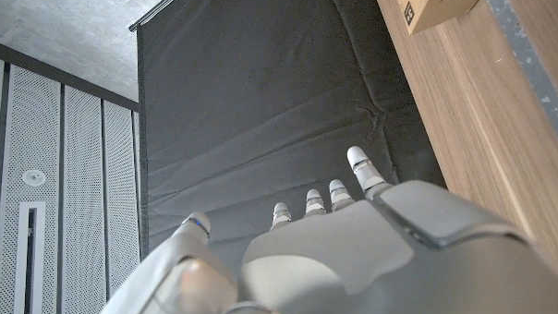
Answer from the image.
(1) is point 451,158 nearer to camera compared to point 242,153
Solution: yes
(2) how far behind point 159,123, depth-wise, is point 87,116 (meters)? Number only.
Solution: 0.475
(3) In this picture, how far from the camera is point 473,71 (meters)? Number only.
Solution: 0.263
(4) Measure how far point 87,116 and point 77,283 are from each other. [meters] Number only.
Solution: 0.825
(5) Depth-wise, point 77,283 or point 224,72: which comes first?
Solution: point 224,72
